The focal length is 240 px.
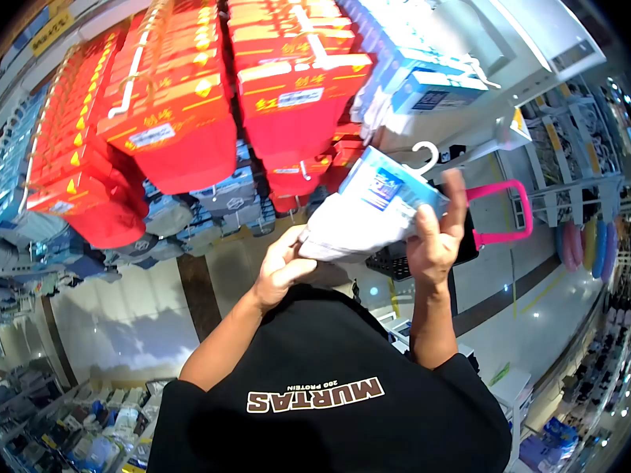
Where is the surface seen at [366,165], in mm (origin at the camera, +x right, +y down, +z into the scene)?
(50, -71, 227)

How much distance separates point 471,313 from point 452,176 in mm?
2295

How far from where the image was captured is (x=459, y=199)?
236 mm

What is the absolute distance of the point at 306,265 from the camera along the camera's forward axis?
31.4 cm

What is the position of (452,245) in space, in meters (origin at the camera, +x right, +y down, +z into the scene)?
(0.166, 0.009, 0.258)

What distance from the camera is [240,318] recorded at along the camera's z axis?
332 millimetres

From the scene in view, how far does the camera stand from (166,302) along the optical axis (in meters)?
1.482

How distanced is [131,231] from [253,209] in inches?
21.42

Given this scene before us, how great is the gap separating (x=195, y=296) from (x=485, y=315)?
2.623m

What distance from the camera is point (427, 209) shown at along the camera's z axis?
9.81 inches

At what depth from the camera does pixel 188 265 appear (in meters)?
1.493

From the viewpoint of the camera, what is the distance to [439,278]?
0.279 m

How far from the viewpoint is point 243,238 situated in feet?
4.819

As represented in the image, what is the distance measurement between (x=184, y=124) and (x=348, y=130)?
35.2 centimetres

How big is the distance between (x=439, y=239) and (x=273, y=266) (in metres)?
0.221

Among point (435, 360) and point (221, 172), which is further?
point (435, 360)

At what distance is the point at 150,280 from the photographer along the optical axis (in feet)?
4.846

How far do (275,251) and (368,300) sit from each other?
1408mm

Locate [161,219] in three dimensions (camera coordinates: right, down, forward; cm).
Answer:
(-35.3, -4.5, 47.5)
